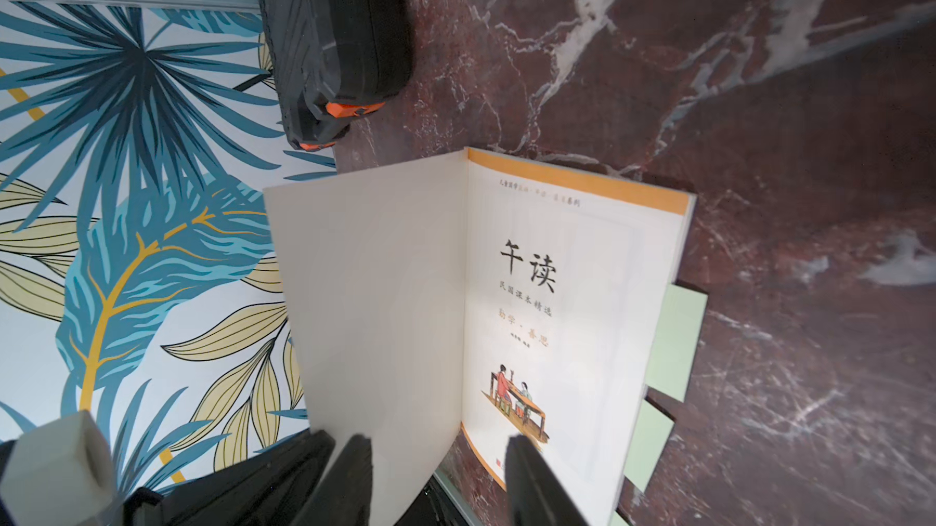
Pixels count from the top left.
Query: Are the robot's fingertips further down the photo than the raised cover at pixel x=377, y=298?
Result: Yes
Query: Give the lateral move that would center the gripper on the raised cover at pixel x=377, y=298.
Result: Left 3.9 cm
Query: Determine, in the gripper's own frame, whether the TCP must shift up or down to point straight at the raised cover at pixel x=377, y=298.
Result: Down
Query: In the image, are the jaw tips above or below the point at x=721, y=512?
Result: Above
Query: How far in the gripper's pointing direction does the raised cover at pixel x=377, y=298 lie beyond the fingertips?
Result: 12.0 cm
